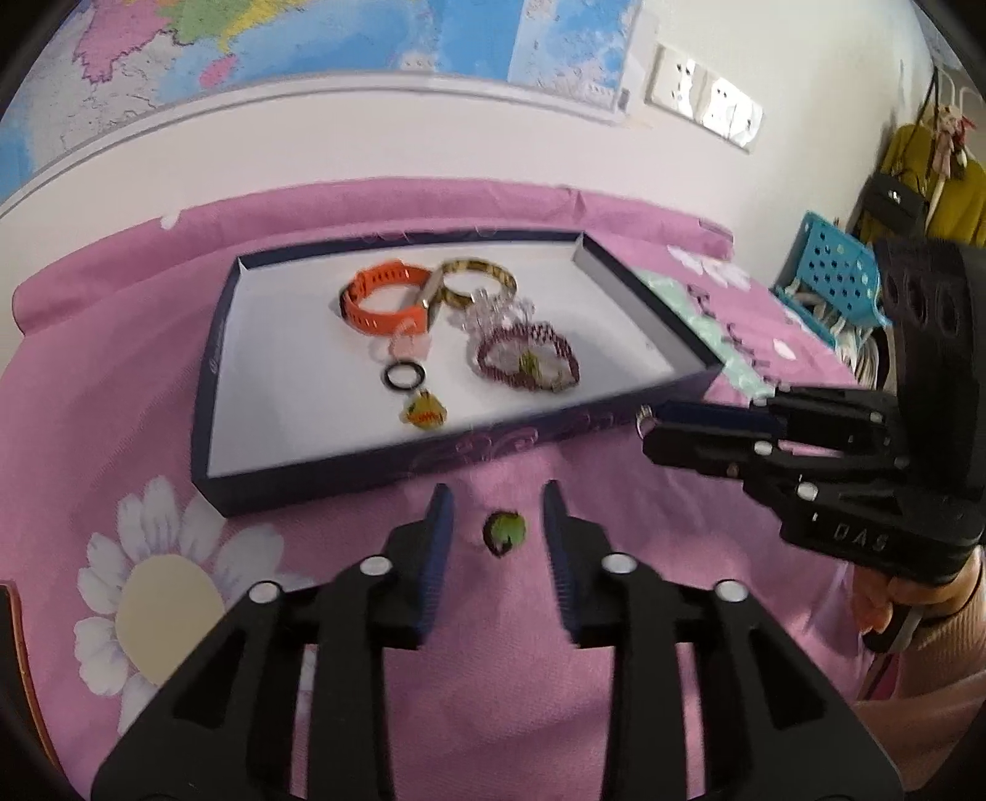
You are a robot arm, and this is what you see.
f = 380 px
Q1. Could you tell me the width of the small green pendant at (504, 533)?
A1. 19 millimeters

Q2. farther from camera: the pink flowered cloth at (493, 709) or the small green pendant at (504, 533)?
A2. the small green pendant

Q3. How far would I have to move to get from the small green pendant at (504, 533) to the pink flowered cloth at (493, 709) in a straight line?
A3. 71 millimeters

